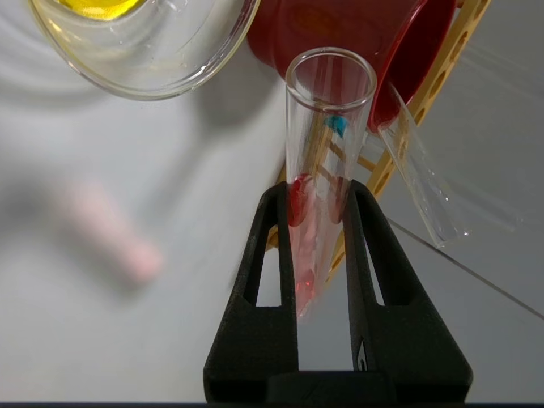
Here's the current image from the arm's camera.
**Question:** What's the z-distance of the container located at (147, 63) from the camera?
[A] 12.2 centimeters
[B] 8.7 centimeters
[C] 17.1 centimeters
**Answer:** C

**Question:** Depth estimate for the dark red cup located at (351, 33), please.
[A] 16.6 centimeters
[B] 5.0 centimeters
[C] 9.1 centimeters
**Answer:** A

**Question:** I'm trying to tell which is farther from the camera, the surface at (513, 137) or the surface at (151, 369).
[A] the surface at (513, 137)
[B] the surface at (151, 369)
**Answer:** A

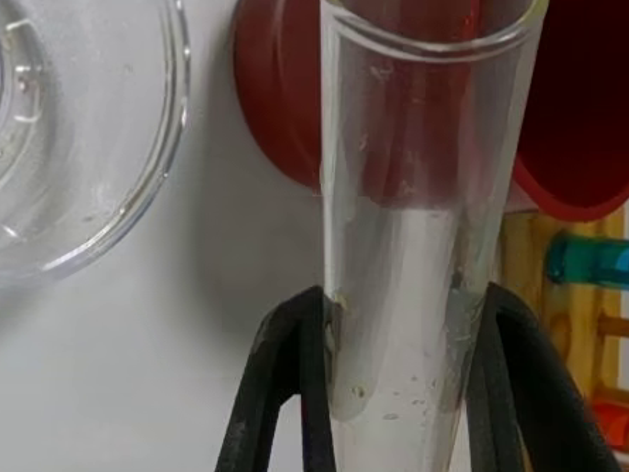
**Question:** What's the z-distance of the surface at (583, 23) from the camera?
[A] 7.4 centimeters
[B] 13.5 centimeters
[C] 24.8 centimeters
**Answer:** C

**Question:** Depth estimate for the surface at (304, 177), please.
[A] 7.3 centimeters
[B] 25.8 centimeters
[C] 48.5 centimeters
[D] 13.7 centimeters
**Answer:** B

